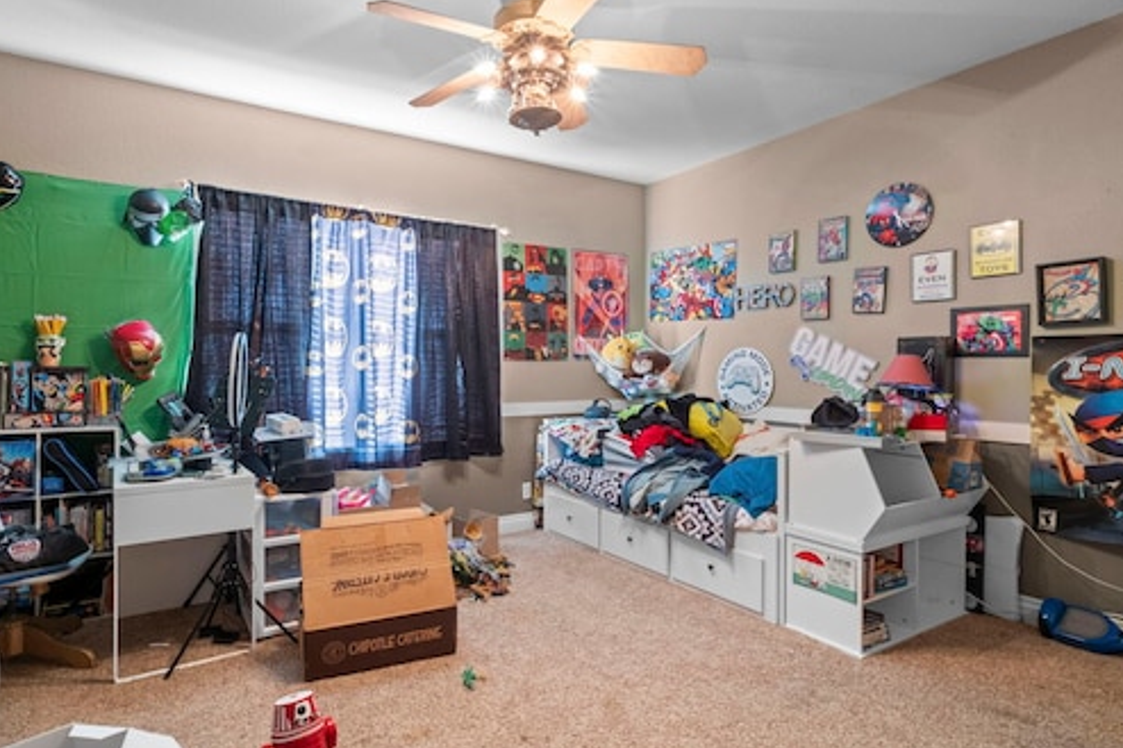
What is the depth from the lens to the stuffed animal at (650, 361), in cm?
440.6
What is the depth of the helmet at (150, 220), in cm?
295.3
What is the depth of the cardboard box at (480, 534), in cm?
361.3
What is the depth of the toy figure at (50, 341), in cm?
274.4
